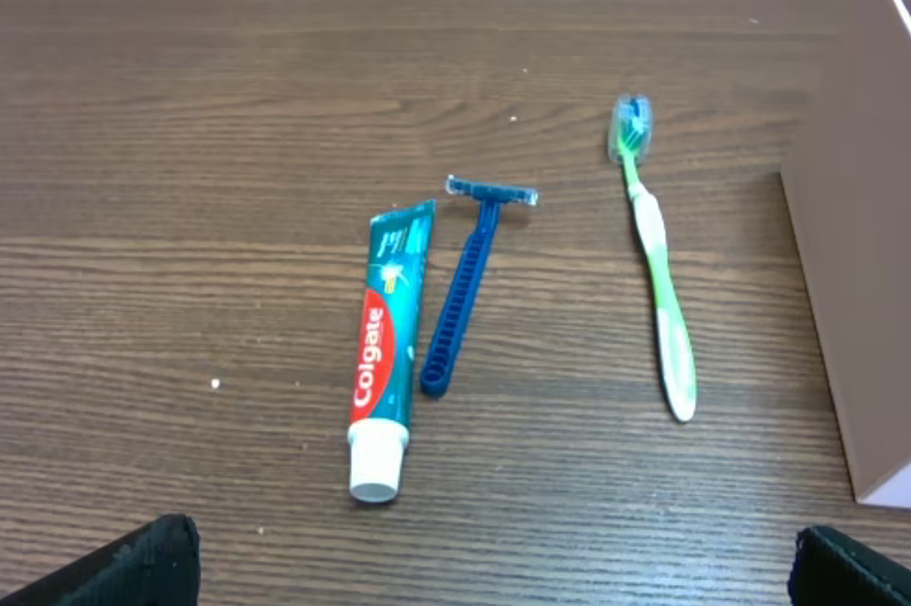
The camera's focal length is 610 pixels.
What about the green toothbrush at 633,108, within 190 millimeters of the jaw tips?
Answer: no
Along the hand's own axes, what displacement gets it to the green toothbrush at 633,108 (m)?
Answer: right 0.068 meters, up 0.039 meters, forward 0.262 meters
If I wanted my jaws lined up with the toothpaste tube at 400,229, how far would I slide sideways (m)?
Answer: left 0.044 meters
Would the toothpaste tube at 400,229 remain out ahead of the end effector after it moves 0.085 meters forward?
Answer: yes
